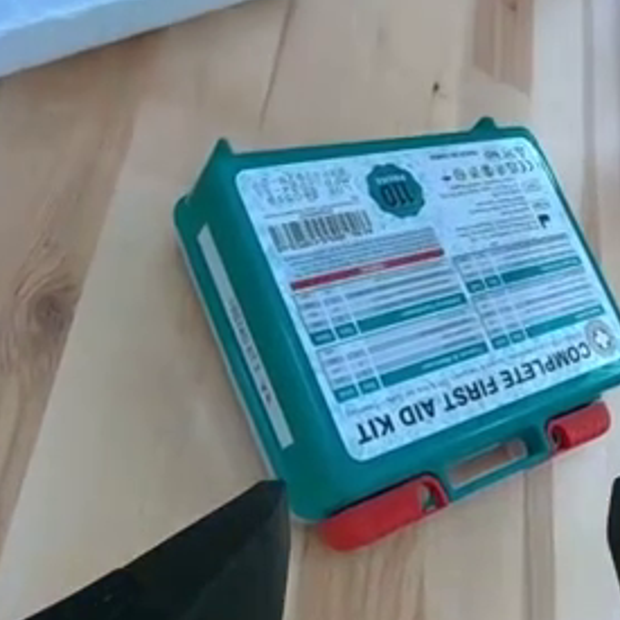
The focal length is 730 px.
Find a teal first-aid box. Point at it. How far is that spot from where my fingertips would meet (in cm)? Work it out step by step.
Where the fingertips would meet: pixel (458, 513), depth ≈ 11.0 cm
Teal first-aid box: pixel (427, 346), depth ≈ 23.5 cm
Forward = object depth - fingertip depth = 23.5 - 11.0 = 12.5 cm
Right of the fingertips ≈ 0.2 cm
Down from the fingertips ≈ -3.2 cm
Straight-line distance = √(forward² + right² + down²) = √(12.5² + 0.2² + (-3.2)²) = 12.9 cm
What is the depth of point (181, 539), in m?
0.083
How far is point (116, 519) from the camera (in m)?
0.221
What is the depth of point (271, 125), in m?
0.298
